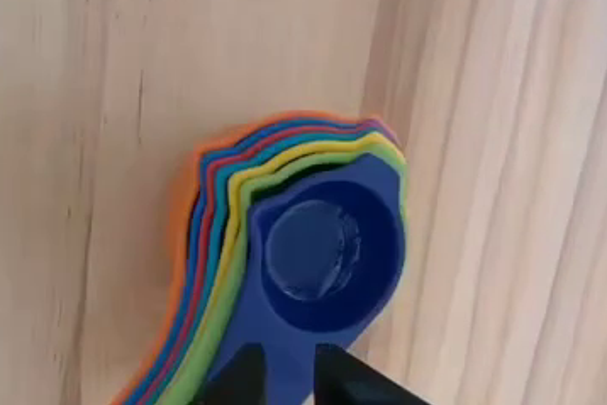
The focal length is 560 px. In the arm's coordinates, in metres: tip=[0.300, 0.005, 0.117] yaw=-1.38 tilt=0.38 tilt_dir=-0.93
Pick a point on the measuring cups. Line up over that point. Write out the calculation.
Measuring cups: at (297, 251)
Going straight down, the gripper lands at: (206, 290)
Error right in the image ≈ 0.031 m
Error up in the image ≈ 0.010 m
Image right, in the arm's axes = (cos(yaw), sin(yaw)) = (cos(-1.38), sin(-1.38)) = (0.190, -0.982)
Image up, in the arm's axes = (-sin(yaw), cos(yaw)) = (0.982, 0.190)
Move = error right × image right + error up × image up = 0.031 × (0.190, -0.982) + 0.010 × (0.982, 0.190) = (0.016, -0.029) m
Goal = tip + move = (0.300, 0.005) + (0.016, -0.029) = (0.316, -0.024) m
Distance to move = √(0.016² + (-0.029)²) = 0.033 m
Lined up before moving (within 0.02 m)? 0.033 ≥ 0.02, so no
